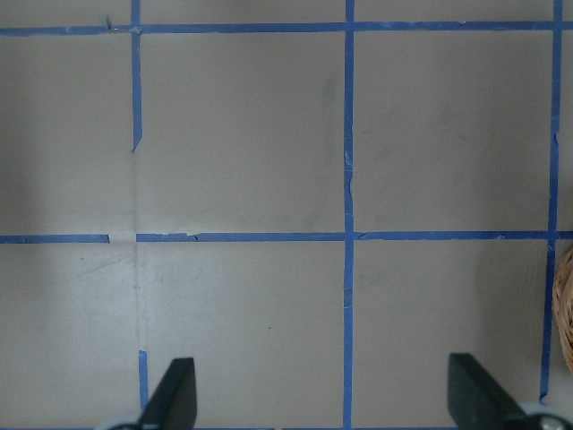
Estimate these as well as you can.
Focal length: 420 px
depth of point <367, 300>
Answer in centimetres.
49.3
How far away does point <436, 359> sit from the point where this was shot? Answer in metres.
0.498
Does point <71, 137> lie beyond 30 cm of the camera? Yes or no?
Yes
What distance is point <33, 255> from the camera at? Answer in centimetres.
49.0
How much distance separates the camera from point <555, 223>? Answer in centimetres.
48.5
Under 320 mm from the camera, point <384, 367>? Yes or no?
No
